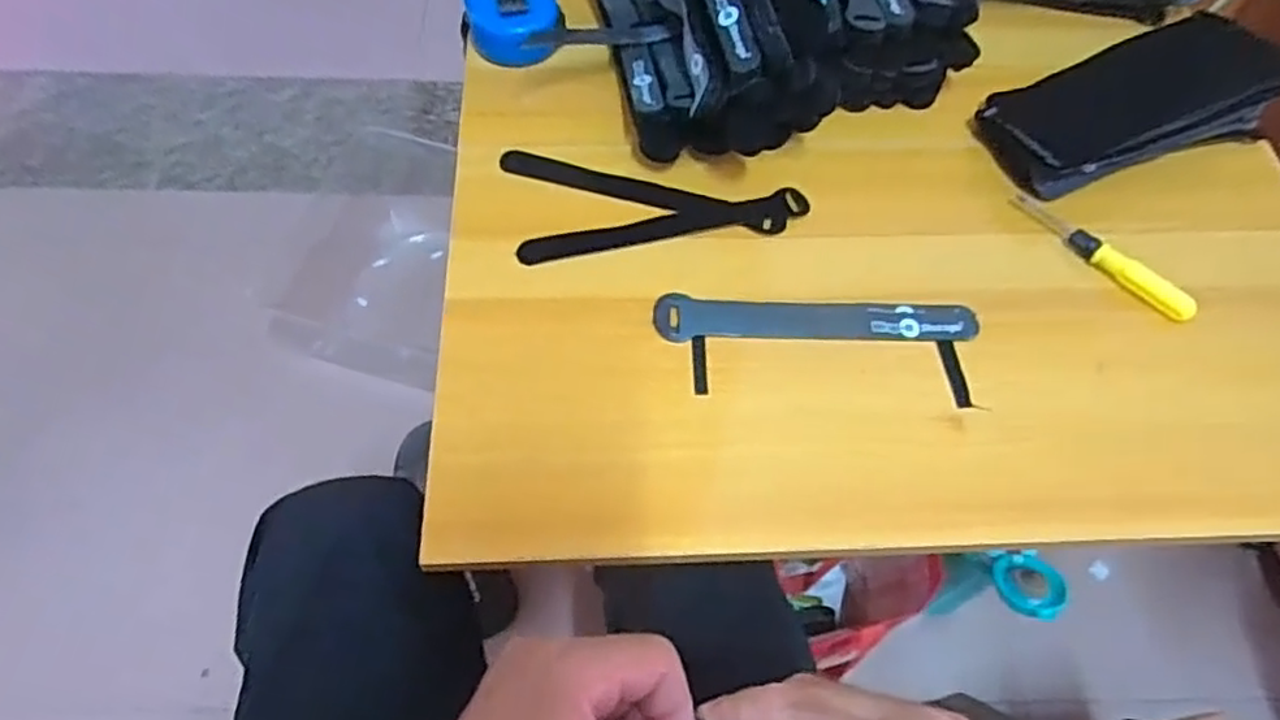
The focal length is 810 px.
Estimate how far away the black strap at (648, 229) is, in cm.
53.9
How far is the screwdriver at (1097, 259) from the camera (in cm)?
53.2
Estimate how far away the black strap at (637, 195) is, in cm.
55.6
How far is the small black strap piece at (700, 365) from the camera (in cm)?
49.2
